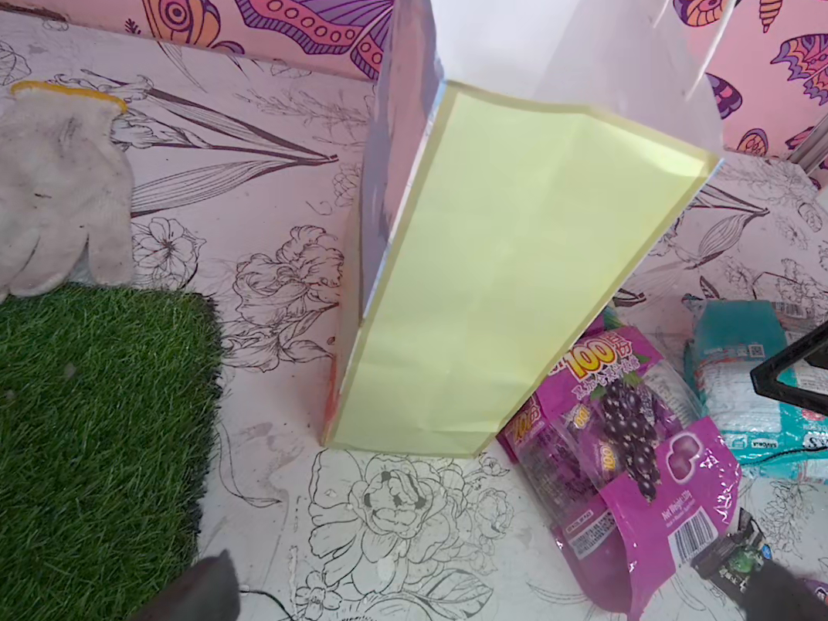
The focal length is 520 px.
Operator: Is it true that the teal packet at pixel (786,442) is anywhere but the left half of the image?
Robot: Yes.
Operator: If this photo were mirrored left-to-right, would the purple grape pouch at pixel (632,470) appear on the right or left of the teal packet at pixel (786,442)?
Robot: Right.
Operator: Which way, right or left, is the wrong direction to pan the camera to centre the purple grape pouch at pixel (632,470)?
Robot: Left.
